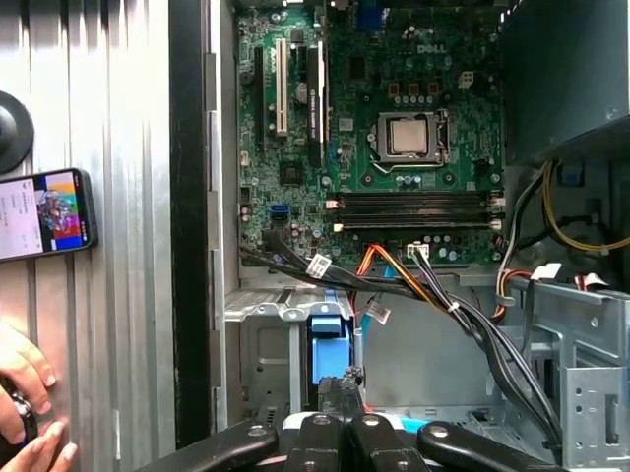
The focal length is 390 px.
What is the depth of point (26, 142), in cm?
37.9
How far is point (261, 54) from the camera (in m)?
0.358
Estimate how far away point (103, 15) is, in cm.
38.1
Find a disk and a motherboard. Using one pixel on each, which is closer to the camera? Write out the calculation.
Disk: at (331, 339), depth ≈ 22.3 cm
Motherboard: at (394, 128), depth ≈ 35.7 cm
Compare the depths: 22.3 < 35.7
Closer to the camera: disk
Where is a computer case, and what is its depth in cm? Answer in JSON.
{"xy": [188, 197], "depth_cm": 20.6}
